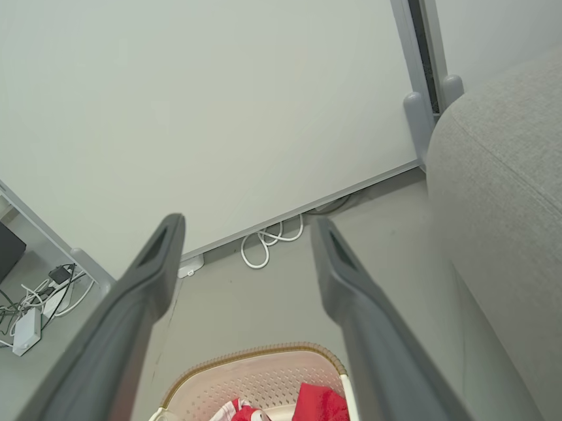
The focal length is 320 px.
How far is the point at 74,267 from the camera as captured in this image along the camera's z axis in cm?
128.5

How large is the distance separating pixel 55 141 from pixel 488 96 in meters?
0.815

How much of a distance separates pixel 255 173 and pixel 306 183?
128 millimetres

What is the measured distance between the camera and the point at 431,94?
71.5cm

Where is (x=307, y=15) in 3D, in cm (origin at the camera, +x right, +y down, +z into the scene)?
(4.9, -36.5, 59.4)

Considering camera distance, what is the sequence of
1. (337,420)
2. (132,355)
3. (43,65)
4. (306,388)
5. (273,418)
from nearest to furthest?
(132,355) → (337,420) → (306,388) → (273,418) → (43,65)

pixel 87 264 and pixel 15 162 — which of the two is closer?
pixel 15 162

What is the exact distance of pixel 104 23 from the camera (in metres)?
0.563

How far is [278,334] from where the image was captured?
675mm

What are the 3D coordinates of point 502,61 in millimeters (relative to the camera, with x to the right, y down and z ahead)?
(452, -306, 674)

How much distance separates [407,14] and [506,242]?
0.507 meters

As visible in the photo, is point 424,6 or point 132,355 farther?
point 424,6

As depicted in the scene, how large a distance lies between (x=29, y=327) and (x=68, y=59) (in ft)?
3.285

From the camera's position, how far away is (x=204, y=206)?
81.9 centimetres

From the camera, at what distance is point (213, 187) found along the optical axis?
788 millimetres

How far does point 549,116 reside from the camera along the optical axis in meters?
0.302

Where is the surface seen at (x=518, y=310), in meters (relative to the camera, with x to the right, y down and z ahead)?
(0.215, 0.091, 0.303)

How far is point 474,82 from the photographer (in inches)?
27.52

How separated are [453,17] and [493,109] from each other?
38.0cm

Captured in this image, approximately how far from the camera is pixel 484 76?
2.270ft

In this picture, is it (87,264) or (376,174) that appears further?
(87,264)

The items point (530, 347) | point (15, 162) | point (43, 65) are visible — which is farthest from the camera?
point (15, 162)

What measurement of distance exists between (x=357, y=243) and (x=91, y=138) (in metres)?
0.665
